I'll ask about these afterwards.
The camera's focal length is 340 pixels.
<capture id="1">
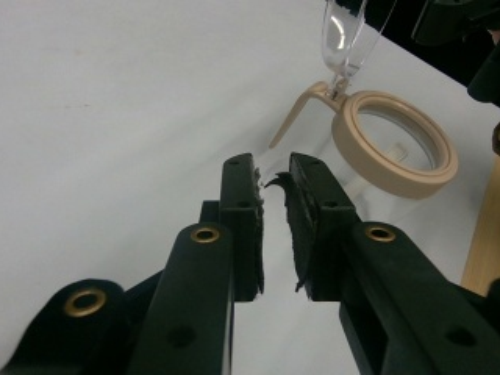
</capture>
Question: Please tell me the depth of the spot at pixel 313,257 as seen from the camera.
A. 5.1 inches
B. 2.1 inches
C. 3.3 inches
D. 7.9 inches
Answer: C.

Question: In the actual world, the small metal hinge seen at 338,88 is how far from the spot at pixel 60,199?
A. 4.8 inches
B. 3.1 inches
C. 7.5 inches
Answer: C.

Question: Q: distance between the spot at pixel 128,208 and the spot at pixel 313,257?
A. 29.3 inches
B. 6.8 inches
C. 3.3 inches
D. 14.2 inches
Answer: B.

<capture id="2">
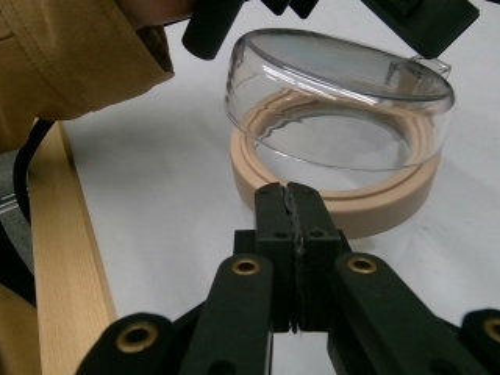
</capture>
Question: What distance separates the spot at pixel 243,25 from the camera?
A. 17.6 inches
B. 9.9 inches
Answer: A.

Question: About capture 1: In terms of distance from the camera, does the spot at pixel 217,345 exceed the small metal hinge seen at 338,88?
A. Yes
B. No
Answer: B.

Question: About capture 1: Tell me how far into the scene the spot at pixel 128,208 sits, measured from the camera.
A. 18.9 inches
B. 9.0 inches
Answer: B.

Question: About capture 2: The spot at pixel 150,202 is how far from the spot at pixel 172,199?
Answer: 0.6 inches

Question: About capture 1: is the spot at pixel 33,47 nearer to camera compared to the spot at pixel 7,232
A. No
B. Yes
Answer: A.

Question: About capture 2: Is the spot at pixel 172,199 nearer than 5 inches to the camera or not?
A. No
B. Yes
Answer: A.

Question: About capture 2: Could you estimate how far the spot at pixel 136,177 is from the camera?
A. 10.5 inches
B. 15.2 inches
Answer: A.

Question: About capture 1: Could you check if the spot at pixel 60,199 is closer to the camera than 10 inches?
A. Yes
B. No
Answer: A.

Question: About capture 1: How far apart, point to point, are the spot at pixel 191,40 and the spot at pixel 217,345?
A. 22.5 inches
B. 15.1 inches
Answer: B.

